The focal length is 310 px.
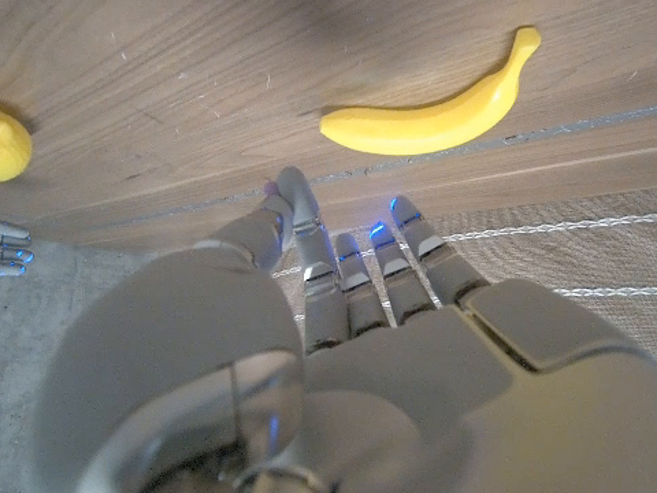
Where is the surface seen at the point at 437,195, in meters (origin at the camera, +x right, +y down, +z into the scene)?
(0.174, -0.074, 0.470)

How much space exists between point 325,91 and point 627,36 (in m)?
0.204

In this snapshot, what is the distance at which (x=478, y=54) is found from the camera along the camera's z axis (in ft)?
0.666

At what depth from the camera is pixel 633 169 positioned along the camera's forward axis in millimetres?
328

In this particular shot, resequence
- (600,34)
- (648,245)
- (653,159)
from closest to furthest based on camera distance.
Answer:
1. (600,34)
2. (653,159)
3. (648,245)

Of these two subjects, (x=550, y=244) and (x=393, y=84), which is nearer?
(x=393, y=84)

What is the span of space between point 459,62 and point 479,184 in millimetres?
241

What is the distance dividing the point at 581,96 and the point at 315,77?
212mm

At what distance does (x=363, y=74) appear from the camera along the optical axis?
9.19 inches

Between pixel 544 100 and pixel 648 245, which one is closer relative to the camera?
pixel 544 100

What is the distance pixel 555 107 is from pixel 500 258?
32.7 cm

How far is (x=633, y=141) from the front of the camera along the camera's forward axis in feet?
0.908

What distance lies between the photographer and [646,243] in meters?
0.427

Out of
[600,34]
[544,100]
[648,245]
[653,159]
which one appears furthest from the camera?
[648,245]

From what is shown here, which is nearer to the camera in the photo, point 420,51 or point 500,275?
point 420,51

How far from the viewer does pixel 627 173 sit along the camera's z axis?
0.340 meters

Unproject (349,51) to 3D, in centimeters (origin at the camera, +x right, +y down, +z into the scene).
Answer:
(1.6, -12.4, 21.4)

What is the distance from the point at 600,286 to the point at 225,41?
1.921ft

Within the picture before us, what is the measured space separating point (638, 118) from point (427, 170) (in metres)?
0.204

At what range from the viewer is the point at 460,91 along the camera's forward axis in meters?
0.238

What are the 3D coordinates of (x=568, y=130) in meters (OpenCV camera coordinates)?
(0.231, -0.102, 0.272)

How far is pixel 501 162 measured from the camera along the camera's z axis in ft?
1.131

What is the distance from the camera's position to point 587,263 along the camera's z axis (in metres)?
0.459
